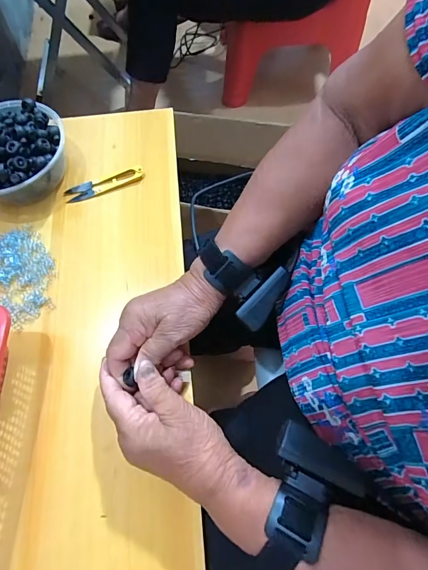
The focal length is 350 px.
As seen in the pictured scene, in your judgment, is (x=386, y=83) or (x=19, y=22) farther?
(x=19, y=22)

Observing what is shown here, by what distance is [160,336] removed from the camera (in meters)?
0.316

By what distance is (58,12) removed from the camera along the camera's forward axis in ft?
2.692

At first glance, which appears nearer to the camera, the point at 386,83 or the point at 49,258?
the point at 386,83

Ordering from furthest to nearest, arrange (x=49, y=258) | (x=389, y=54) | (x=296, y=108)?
(x=296, y=108), (x=49, y=258), (x=389, y=54)

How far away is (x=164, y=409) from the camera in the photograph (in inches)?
11.75

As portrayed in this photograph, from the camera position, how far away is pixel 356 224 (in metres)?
0.233

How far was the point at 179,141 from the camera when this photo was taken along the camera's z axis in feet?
2.832

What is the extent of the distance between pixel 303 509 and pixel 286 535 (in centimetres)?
2.1

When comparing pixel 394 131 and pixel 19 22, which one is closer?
pixel 394 131

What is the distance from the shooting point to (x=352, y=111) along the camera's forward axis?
27.6 centimetres

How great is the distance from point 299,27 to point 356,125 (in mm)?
853

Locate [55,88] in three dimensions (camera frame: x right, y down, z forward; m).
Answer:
(-0.529, -0.658, 1.070)

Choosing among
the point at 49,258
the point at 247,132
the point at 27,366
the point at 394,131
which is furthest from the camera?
the point at 247,132

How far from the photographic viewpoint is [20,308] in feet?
1.275

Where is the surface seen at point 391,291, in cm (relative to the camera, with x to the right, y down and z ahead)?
(10.9, 0.1, 22.2)

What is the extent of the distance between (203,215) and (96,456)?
0.500 meters

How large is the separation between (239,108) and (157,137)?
0.777m

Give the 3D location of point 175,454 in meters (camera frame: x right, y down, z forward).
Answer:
(-0.032, 0.129, 0.282)

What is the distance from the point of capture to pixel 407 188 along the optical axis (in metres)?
0.200

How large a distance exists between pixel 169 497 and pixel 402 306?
27.0 cm

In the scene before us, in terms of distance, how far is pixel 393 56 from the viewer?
0.740 ft

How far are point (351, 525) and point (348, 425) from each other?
68 mm
